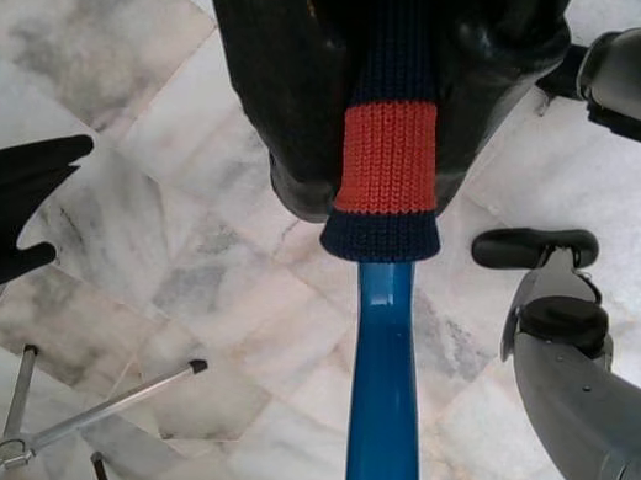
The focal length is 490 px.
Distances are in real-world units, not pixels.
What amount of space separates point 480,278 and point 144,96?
0.652m

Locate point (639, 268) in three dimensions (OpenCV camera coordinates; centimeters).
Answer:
(48.9, 4.5, 74.1)

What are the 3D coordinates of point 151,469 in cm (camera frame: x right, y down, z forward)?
(-40.5, 54.9, 115.3)

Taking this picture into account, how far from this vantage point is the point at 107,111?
89.0cm

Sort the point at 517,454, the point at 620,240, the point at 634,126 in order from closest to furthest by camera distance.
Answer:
the point at 634,126 < the point at 620,240 < the point at 517,454

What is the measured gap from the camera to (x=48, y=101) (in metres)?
0.914

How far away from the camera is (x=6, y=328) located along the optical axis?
1098 millimetres

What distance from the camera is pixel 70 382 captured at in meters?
1.111

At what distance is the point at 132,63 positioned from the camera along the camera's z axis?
85.5 cm

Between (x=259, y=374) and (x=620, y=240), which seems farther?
(x=259, y=374)

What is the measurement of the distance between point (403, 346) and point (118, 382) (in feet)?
3.750

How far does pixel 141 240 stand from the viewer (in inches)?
37.32

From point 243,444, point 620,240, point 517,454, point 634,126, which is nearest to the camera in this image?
point 634,126

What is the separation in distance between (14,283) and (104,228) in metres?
0.279

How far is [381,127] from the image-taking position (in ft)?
0.200

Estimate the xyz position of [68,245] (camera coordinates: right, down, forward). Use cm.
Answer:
(-50.8, 1.2, 99.0)

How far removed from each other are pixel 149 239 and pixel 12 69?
0.396m

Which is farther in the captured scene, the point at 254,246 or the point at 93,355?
the point at 93,355

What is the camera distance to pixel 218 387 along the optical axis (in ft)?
3.353

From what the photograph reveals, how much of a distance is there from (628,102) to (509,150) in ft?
1.211

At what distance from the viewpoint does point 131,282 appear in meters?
0.984

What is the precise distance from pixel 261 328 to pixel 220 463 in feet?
1.255
